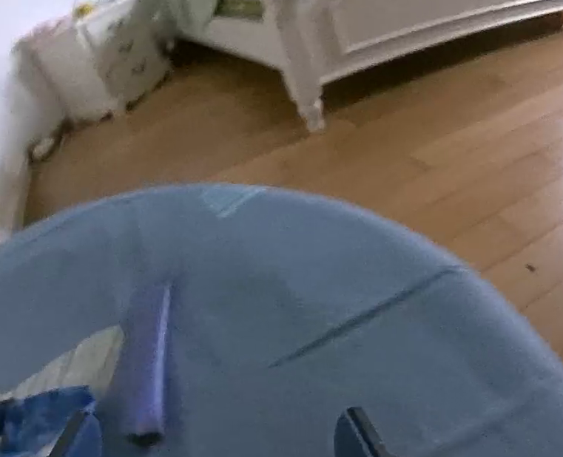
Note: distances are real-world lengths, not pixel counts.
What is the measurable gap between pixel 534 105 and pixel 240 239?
1551mm

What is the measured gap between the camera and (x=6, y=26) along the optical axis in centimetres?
212.9

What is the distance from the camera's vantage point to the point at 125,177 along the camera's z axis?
1775 millimetres

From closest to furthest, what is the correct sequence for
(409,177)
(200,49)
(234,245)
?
(234,245), (409,177), (200,49)

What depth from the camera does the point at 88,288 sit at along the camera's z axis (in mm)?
272

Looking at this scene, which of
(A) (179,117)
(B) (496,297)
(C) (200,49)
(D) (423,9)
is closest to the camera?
(B) (496,297)

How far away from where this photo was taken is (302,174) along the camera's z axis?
139.9 cm

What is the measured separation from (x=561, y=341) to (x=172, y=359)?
2.656 feet

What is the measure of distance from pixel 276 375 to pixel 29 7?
9.598 feet

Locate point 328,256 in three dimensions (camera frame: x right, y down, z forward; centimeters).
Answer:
(2.4, 1.4, 23.2)

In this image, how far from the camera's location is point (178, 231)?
28.4 cm

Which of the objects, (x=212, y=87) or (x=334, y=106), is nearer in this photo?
(x=334, y=106)

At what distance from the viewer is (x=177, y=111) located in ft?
7.101

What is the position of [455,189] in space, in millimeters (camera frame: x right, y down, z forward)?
(464, -115, 1162)

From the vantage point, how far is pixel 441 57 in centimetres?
185.5

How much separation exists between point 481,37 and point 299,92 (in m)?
1.182

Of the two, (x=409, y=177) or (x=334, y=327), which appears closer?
(x=334, y=327)

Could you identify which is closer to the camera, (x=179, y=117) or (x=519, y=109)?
(x=519, y=109)

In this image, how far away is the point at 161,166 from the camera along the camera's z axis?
173.9 cm

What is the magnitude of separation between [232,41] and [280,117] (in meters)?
0.465

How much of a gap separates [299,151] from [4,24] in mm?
1975

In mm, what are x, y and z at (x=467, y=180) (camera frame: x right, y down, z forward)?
(509, -143, 1176)

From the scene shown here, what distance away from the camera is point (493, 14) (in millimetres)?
1671
